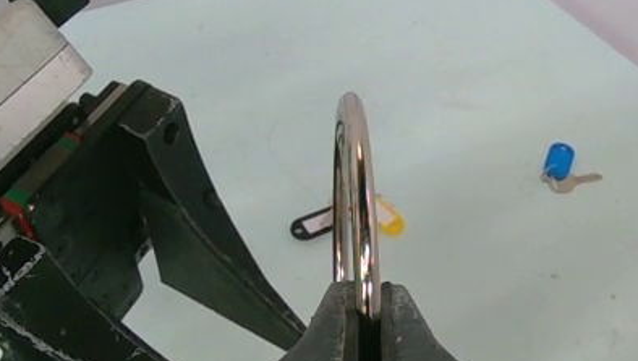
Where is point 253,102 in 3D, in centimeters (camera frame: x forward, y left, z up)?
(64.4, 5.8, 7.0)

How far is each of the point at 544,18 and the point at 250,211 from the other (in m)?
0.422

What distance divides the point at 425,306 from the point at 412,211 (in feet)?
0.299

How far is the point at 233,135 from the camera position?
61.4 cm

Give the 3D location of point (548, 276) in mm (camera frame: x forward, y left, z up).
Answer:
(524, -178, -74)

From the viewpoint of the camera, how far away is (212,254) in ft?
0.835

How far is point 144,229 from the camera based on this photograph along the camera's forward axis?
26.9 centimetres

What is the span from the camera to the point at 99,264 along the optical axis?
0.822ft

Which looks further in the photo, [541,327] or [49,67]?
[541,327]

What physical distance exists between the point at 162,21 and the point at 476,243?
391mm

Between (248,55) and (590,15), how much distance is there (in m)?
0.379

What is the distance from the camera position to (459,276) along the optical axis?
521 millimetres

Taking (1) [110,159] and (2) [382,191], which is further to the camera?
(2) [382,191]

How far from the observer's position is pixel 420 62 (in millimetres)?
699

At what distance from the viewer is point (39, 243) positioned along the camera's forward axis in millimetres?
201

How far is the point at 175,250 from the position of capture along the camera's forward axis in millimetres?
267

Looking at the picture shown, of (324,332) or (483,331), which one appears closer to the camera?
(324,332)
